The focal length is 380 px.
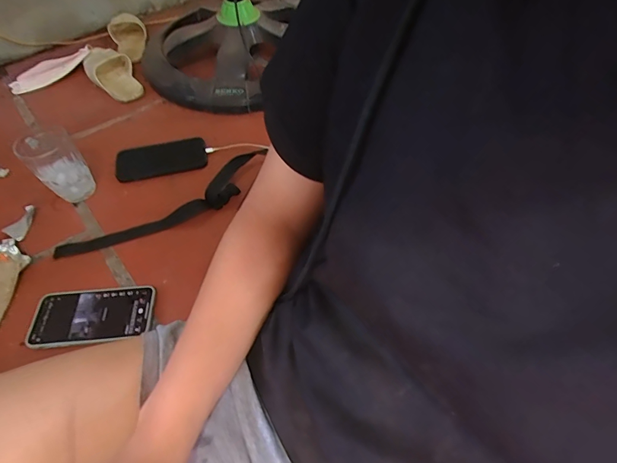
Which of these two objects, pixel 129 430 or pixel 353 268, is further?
pixel 129 430

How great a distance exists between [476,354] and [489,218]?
65 millimetres

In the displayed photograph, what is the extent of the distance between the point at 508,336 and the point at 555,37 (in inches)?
5.00

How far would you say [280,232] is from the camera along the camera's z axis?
0.336 metres

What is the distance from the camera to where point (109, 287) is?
550 millimetres

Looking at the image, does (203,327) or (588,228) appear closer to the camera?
(588,228)

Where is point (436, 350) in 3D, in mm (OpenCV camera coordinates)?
(65, 60, 191)

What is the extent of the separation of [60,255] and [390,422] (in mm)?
585

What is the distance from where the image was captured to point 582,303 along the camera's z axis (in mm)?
157

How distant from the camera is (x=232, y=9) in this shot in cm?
90.9

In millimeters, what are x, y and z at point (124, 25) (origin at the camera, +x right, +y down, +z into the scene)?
(-523, -587, 1073)

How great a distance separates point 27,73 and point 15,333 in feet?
2.432

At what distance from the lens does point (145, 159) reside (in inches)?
28.37

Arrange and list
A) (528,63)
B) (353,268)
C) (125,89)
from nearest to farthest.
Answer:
(528,63) → (353,268) → (125,89)

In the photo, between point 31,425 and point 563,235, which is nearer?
point 563,235

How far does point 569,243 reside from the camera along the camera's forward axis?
0.162 metres

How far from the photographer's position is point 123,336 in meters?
0.503

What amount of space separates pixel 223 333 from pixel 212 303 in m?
0.027

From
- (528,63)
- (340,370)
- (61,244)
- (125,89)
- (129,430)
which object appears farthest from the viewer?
(125,89)

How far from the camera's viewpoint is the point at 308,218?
0.329 metres

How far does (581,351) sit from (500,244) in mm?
53

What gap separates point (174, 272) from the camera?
0.576m

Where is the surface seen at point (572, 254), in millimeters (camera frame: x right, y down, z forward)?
(112, 10, 161)
